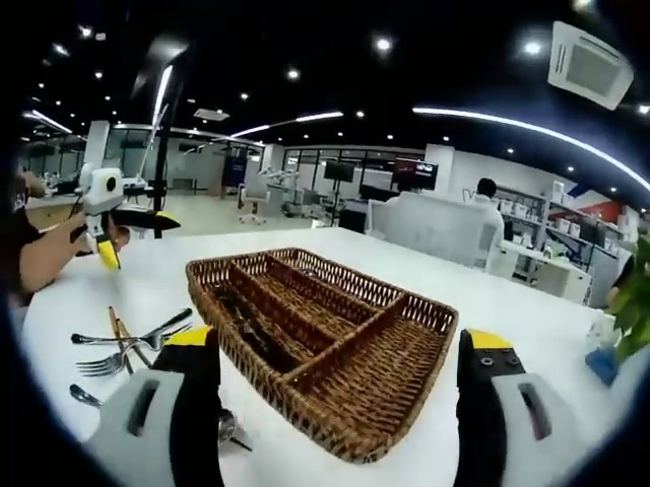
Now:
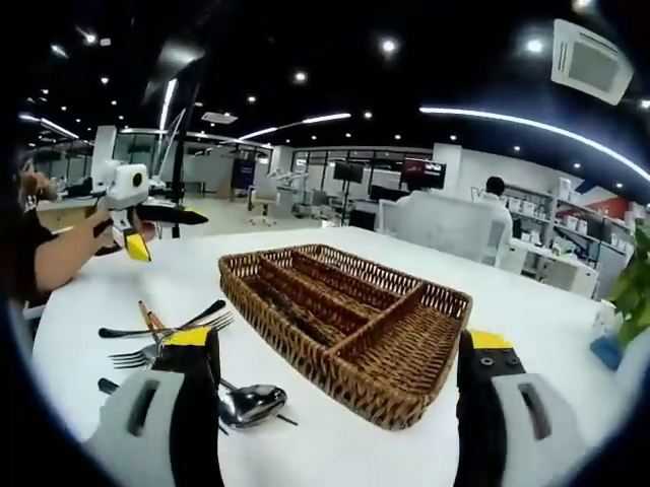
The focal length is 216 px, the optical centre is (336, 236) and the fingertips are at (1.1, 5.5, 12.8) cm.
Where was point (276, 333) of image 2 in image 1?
[234, 349]
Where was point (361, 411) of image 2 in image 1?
[320, 441]
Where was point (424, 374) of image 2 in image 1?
[396, 401]
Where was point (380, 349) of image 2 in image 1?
[349, 370]
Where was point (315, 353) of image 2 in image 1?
[267, 379]
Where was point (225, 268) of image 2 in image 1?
[192, 274]
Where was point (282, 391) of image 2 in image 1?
[231, 416]
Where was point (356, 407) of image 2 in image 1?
[315, 437]
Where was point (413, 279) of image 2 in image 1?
[394, 289]
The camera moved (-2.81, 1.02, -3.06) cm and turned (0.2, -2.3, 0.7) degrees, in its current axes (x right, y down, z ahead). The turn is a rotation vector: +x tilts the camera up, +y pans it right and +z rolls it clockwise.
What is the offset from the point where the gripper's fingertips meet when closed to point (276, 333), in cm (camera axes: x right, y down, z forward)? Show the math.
Same point in image 1: (234, 349)
Lens distortion: too large to triangulate
Depth by eye ≈ 20.9 cm
Right of the camera ≈ -6.4 cm
Down from the camera ≈ 10.4 cm
From the fingertips = (right, down, depth) - fingertips = (-6.4, 10.4, 20.9) - (1.1, 5.5, 12.8) = (-7.5, 4.9, 8.1) cm
Would the fingertips close on that exact spot? no
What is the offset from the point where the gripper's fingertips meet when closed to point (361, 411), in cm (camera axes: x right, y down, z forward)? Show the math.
Same point in image 1: (320, 441)
Lens distortion: too large to triangulate
Depth by eye ≈ 14.2 cm
Right of the camera ≈ 2.2 cm
Down from the camera ≈ 15.4 cm
From the fingertips = (right, down, depth) - fingertips = (2.2, 15.4, 14.2) - (1.1, 5.5, 12.8) = (1.1, 9.9, 1.4) cm
Would the fingertips close on that exact spot? no
